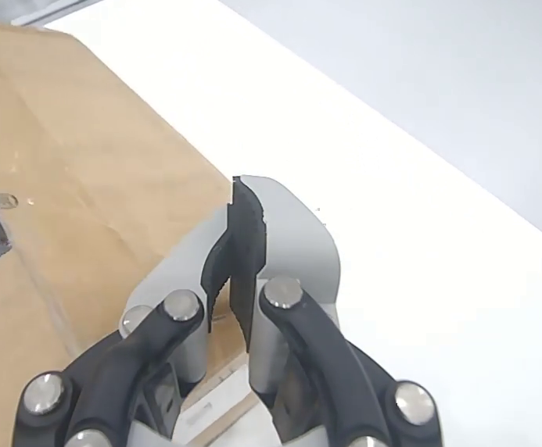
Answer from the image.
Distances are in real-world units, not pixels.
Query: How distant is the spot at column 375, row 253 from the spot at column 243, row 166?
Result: approx. 0.173 meters
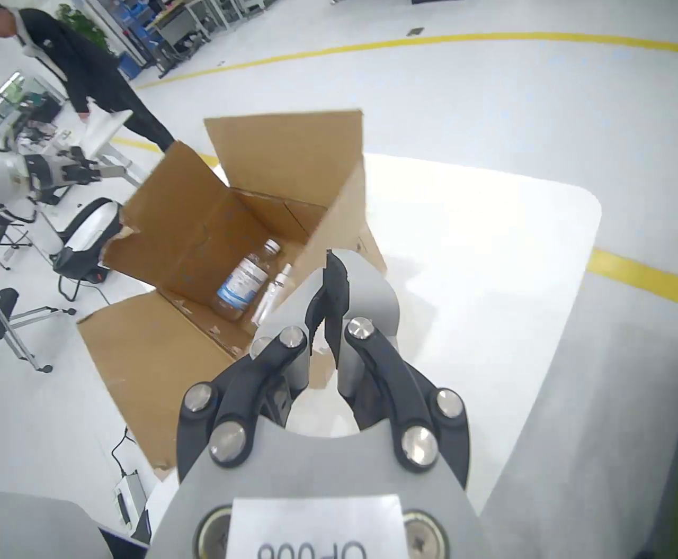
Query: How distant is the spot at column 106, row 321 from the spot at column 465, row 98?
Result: approx. 1.925 meters
